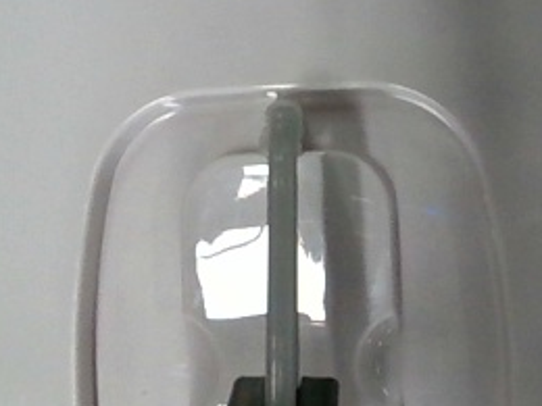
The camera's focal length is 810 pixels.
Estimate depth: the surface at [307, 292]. 23.9 cm
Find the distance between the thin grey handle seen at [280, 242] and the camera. 19.8 cm
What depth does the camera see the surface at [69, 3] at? 27.2 cm
